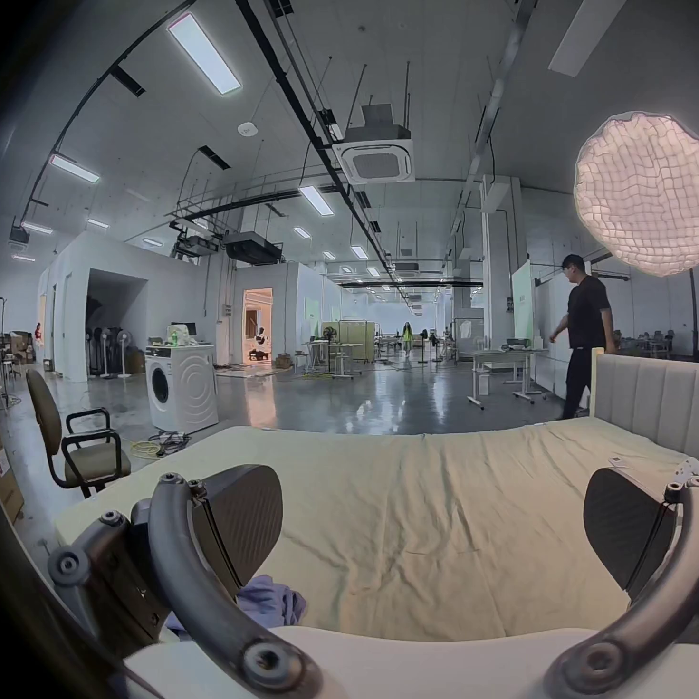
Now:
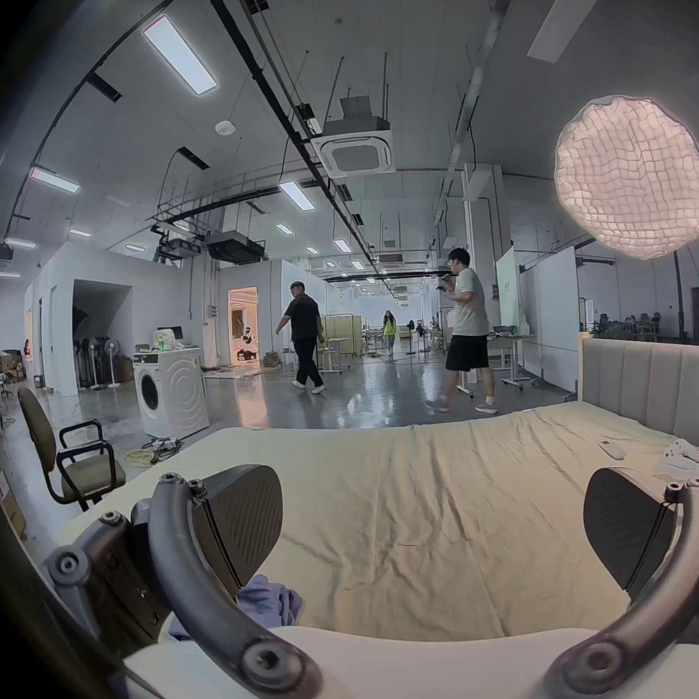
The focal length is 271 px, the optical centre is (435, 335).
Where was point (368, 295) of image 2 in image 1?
[382, 302]
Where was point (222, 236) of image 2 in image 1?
[240, 236]
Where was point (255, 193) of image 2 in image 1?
[275, 196]
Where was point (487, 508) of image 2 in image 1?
[496, 520]
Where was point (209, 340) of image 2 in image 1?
[222, 338]
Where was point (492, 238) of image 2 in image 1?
[508, 250]
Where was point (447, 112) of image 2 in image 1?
[467, 123]
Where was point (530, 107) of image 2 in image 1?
[549, 120]
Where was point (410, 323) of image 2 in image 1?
[423, 332]
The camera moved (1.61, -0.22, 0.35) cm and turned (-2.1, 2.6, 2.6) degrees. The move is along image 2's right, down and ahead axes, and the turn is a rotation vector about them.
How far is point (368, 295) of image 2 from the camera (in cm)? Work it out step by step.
Match in image 1: (382, 302)
Lens distortion: small
Corrected for the turn = (382, 302) rotated by (2.1, -2.6, -2.6) degrees = (367, 294)
Shift in x = 367 - 368 = -1 px, too small to triangulate
Depth by eye ≈ 746.0 cm
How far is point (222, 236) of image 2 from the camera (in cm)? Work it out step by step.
Match in image 1: (240, 236)
Lens distortion: too large to triangulate
Depth by eye ≈ 500.1 cm
